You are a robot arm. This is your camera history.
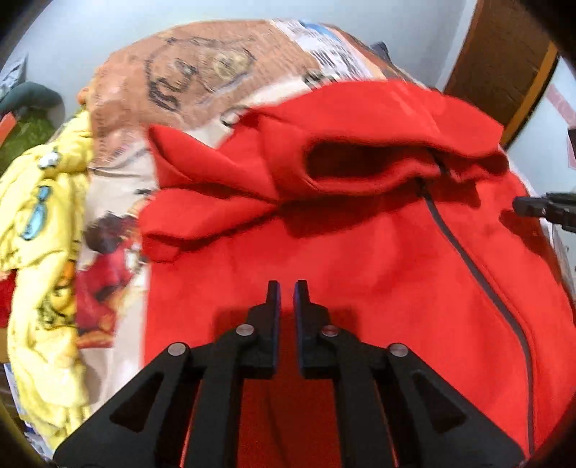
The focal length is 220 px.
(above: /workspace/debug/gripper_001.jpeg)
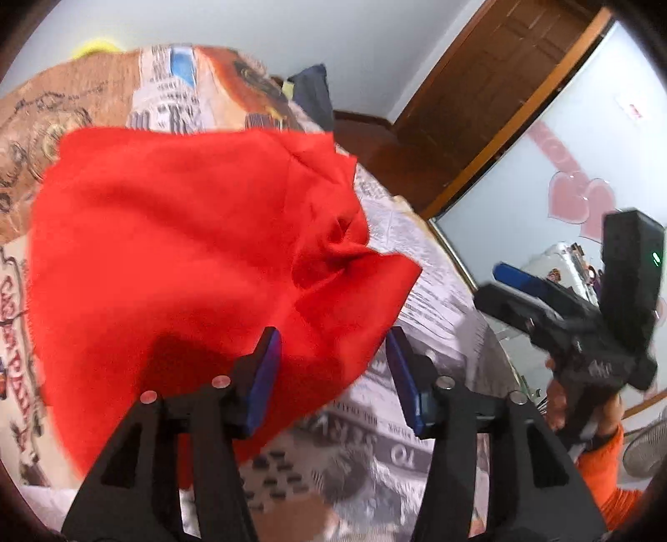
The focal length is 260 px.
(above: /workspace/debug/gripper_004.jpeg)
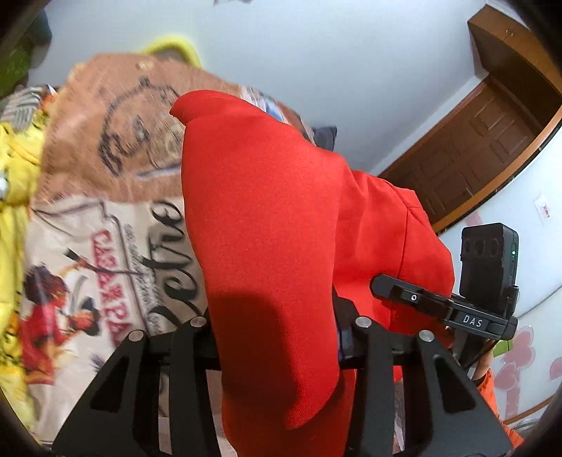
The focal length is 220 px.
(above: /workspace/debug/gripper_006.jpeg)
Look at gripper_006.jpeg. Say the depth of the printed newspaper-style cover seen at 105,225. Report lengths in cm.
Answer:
25.3 cm.
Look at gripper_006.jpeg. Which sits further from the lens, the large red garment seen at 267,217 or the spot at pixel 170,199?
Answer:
The spot at pixel 170,199.
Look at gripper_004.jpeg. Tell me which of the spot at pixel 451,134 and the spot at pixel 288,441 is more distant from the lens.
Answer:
The spot at pixel 451,134.
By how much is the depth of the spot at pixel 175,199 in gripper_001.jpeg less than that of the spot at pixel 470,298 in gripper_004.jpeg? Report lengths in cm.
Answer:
11.7 cm.
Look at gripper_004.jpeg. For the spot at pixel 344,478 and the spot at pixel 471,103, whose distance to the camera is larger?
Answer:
The spot at pixel 471,103.
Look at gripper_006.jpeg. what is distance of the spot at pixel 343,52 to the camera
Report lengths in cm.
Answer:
91.8 cm.
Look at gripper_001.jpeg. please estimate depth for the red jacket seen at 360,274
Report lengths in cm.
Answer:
13.2 cm.
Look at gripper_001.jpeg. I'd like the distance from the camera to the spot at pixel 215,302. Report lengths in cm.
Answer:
14.2 cm.
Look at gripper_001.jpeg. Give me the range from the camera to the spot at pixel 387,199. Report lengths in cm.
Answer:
16.8 cm.
